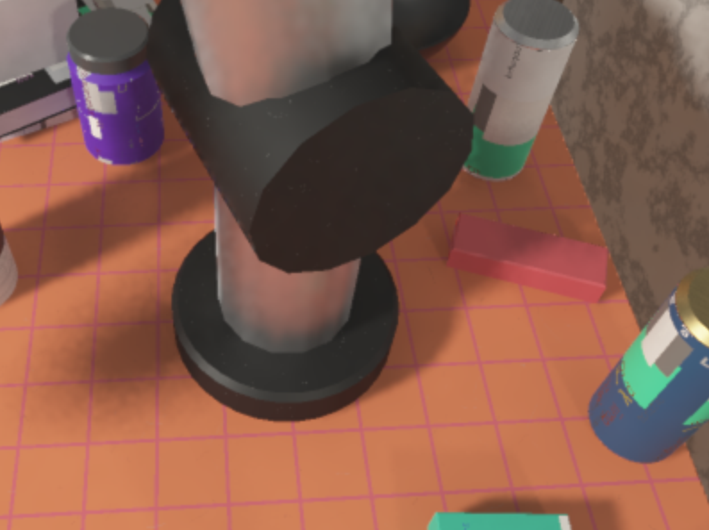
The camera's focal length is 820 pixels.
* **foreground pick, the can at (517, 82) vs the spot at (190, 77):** spot at (190, 77)
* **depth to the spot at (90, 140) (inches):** 22.9
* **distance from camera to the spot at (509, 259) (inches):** 22.2
